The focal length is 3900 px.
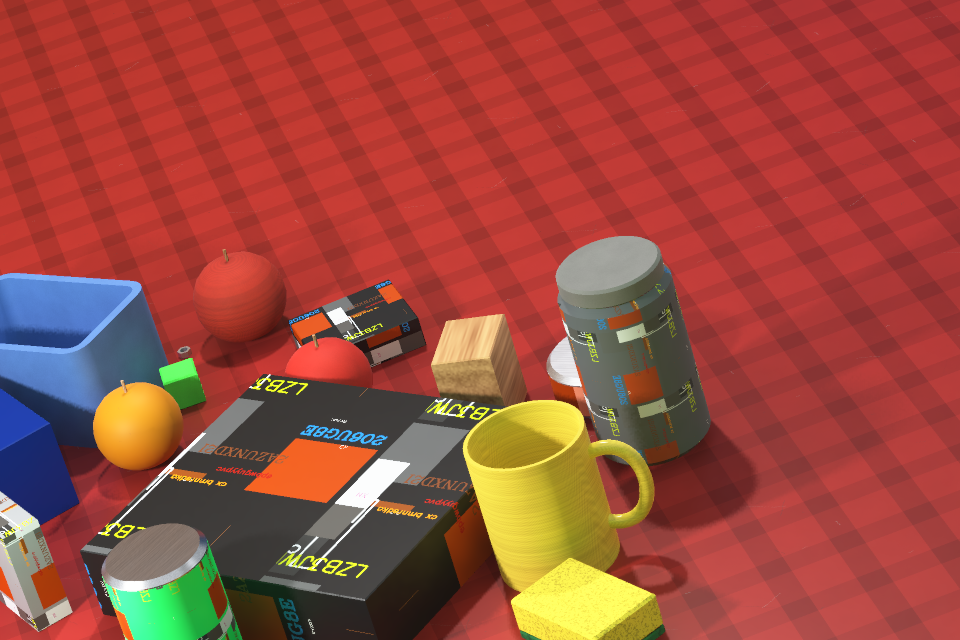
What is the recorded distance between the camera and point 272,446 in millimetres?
2796

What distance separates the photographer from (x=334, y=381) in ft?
9.439

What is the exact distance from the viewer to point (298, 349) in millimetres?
2909

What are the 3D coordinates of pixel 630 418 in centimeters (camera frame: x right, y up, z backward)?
(10.5, -6.9, -272.6)

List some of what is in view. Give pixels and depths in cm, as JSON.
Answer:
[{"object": "block", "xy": [478, 362], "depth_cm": 280.4}]

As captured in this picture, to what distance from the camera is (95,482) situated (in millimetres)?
2932

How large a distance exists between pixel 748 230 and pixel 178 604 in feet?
2.078

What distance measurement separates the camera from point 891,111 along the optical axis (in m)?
3.107

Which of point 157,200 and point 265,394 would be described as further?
point 157,200

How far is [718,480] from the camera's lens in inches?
106.86

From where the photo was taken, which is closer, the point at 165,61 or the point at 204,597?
the point at 204,597

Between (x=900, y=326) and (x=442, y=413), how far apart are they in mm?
341

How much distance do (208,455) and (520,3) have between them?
78.4cm

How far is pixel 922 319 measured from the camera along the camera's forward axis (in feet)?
9.273

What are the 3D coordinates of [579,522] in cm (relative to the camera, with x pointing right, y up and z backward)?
(6.7, -13.6, -262.7)

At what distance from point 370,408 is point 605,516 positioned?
0.237 meters

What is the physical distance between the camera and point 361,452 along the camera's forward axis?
2.757 meters
